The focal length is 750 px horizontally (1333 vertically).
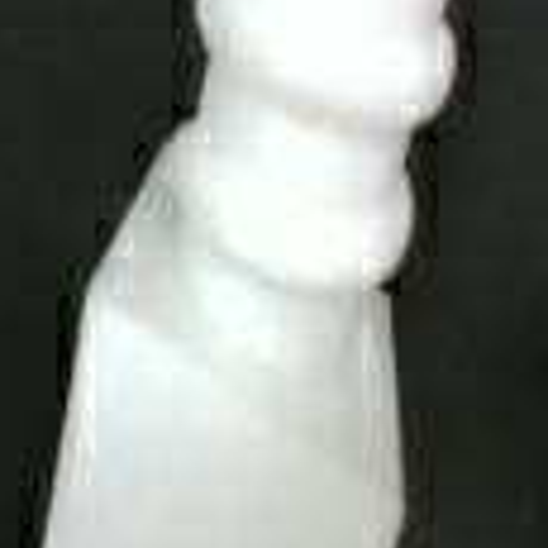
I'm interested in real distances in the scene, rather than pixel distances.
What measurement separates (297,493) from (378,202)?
1.8 centimetres

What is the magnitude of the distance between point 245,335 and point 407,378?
0.105 feet

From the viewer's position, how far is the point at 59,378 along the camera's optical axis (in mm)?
102

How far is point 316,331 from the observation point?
0.238 feet

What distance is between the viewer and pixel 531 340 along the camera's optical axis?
9.4cm

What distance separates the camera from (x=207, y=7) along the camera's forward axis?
7.3 centimetres

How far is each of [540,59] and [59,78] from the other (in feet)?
0.188

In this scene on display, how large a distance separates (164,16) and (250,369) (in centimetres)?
3.3

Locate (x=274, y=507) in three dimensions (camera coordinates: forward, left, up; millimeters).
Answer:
(70, 0, -12)

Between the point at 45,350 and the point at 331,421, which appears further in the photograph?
the point at 45,350

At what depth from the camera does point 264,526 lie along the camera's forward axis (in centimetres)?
7.0

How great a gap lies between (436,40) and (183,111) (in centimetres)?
3.3

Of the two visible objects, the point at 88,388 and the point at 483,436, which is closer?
the point at 88,388

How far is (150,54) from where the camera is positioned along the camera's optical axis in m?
0.092

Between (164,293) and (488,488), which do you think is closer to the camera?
(164,293)

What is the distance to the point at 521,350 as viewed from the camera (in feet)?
0.309

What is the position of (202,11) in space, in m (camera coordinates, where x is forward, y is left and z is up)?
(0.074, 0.007, 0.014)

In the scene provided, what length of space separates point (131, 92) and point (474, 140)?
0.136 feet

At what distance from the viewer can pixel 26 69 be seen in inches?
3.72

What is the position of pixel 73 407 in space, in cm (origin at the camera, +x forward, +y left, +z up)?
(7.0, 1.9, -0.7)

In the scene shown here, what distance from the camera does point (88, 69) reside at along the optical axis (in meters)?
0.094
